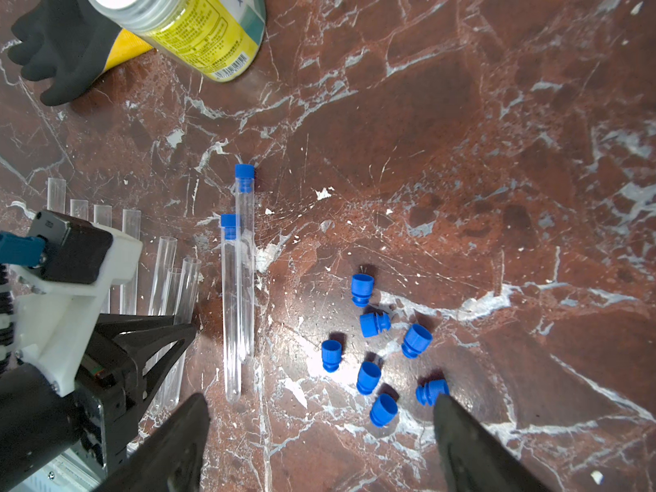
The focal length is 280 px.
Taking the point at (348, 67) as the closer one, how much farther is the point at (33, 29)? Roughly is fine. Answer: About 0.06 m
Taking the point at (500, 154) as the closer one, how much farther is the point at (104, 116)? Roughly is fine. Answer: About 0.10 m
Taking the point at (466, 44) as the closer one, how much farther is the point at (121, 65)? Roughly is fine. Answer: About 0.09 m
is the point at (67, 426) further away than 0.25 m from cam Answer: No
How far from the point at (500, 154) is the point at (466, 44)? Roughly is fine. Answer: About 0.07 m
What's the distance between the point at (67, 426) and the point at (104, 116)? Roughly is fine. Answer: About 0.27 m
Between the point at (121, 65) and the point at (33, 29), what's the distance? Roughly is fine. Answer: About 0.09 m
